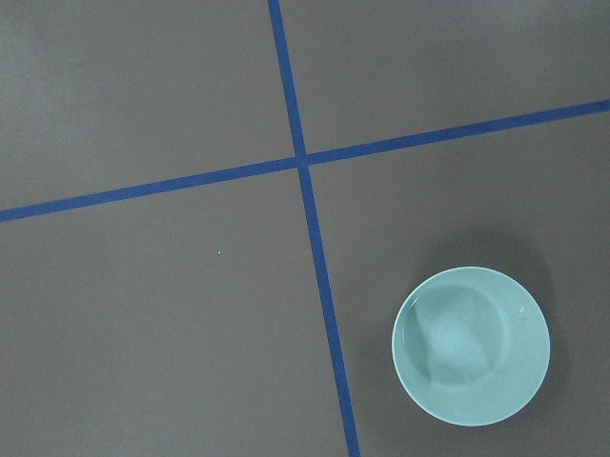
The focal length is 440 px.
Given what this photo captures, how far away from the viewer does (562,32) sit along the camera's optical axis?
0.398 meters

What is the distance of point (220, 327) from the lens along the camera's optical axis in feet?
1.307

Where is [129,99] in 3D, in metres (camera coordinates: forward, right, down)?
(0.408, -0.162, -0.121)

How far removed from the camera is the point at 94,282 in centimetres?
40.3

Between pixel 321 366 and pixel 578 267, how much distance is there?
24.5cm

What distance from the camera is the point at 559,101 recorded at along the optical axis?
397 millimetres

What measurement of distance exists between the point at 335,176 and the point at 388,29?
0.144 m

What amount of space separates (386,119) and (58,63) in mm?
309

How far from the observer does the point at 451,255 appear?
397mm

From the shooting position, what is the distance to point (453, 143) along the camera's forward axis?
1.307 feet

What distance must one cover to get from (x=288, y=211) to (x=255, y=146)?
0.220ft

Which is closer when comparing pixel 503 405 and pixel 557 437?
pixel 503 405

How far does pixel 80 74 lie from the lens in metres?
0.410

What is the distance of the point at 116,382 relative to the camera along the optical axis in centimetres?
39.9

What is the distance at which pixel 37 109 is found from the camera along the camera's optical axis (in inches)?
16.15

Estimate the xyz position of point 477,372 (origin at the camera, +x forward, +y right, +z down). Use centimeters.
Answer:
(38.9, 15.1, 12.5)

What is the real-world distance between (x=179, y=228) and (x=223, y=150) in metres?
0.082

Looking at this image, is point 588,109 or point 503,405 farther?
point 588,109

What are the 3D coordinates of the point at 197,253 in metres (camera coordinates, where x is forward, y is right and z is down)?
(0.401, -0.097, 0.021)

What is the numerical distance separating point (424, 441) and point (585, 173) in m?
0.279
